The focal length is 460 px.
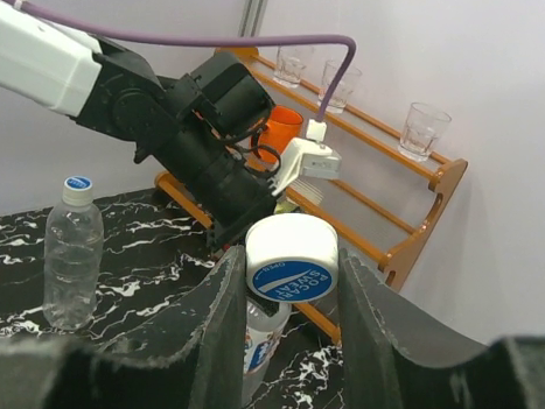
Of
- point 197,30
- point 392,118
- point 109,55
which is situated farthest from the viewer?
point 197,30

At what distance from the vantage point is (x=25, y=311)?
2.029 ft

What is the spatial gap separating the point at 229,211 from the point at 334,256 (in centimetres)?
30.9

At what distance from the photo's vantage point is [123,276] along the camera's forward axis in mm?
719

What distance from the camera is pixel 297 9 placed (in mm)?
870

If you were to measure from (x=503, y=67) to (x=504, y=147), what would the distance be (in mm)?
117

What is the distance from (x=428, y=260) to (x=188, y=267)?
0.415 m

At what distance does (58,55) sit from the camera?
340mm

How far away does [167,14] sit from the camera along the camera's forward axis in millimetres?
829

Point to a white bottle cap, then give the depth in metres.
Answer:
(293, 259), 0.128 metres

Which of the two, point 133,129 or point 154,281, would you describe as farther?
point 154,281

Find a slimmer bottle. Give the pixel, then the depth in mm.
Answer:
[72,256], 552 mm

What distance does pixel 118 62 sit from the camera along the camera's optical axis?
36.9cm

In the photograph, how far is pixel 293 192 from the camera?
30.16 inches

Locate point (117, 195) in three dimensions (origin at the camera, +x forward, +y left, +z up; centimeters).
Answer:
(89.7, 29.7, 1.8)

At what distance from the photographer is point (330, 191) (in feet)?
2.863

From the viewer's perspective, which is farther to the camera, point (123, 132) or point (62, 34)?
point (123, 132)

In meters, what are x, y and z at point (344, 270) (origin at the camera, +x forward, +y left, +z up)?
(0.120, -0.019, -0.018)

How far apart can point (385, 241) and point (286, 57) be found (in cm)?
36.8
